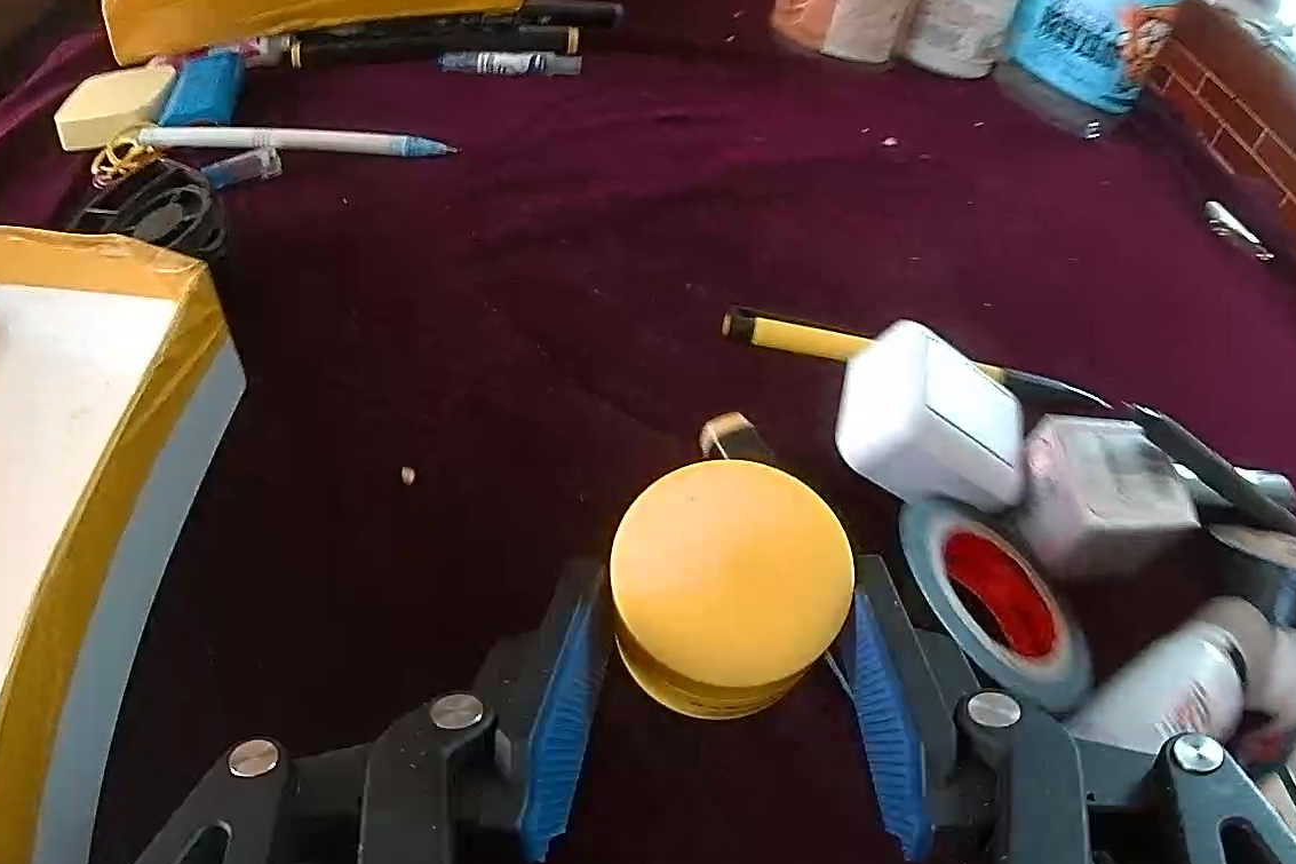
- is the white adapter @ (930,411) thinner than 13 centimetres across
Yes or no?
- yes
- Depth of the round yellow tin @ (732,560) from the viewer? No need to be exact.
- 11 centimetres
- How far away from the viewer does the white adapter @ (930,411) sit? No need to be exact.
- 16 centimetres
